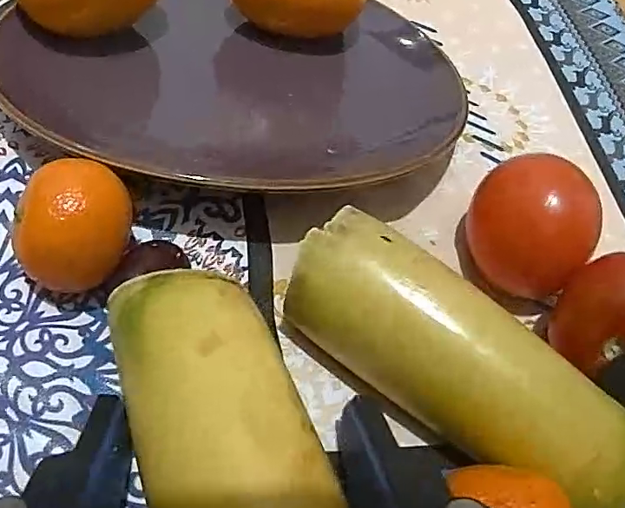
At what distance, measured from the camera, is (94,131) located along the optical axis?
0.152 metres

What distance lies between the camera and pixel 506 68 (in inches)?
10.04

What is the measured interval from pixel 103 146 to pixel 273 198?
5.5 centimetres

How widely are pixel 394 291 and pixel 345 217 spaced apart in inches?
0.89

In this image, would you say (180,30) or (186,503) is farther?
(180,30)

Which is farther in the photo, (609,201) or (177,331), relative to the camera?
(609,201)

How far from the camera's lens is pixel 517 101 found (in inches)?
9.59

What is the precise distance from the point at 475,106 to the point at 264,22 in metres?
0.102

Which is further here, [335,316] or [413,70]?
[413,70]

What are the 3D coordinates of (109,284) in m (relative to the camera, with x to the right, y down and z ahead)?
(-0.051, 0.008, 0.128)

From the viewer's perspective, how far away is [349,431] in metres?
0.104

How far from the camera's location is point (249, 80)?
0.208 m

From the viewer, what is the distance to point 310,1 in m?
0.211

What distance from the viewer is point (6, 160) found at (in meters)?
0.152

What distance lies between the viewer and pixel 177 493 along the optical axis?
83 mm

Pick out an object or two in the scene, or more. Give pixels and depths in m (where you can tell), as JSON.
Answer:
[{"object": "small orange", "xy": [515, 499], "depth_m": 0.096}, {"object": "brown plate", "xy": [238, 122], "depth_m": 0.187}, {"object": "dark grape", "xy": [157, 260]}]

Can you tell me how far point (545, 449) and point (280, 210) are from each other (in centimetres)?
10.3

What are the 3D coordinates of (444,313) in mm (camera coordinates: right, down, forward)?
(31, 13, 120)
